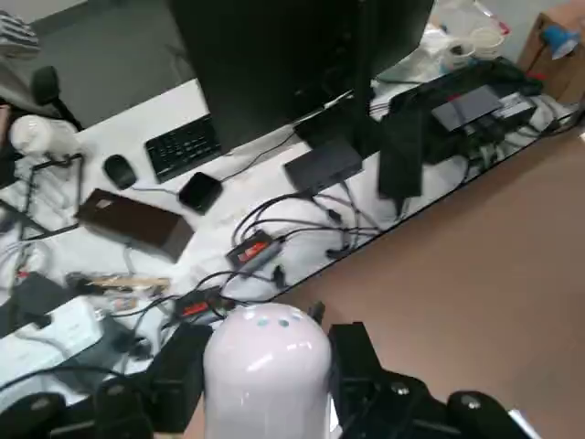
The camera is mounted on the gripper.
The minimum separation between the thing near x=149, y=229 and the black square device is 43 mm.
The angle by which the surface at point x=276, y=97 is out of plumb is 6 degrees.
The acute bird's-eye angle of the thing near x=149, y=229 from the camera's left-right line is 22 degrees.
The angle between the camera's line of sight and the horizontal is 57 degrees.
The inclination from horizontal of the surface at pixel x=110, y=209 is 2 degrees.
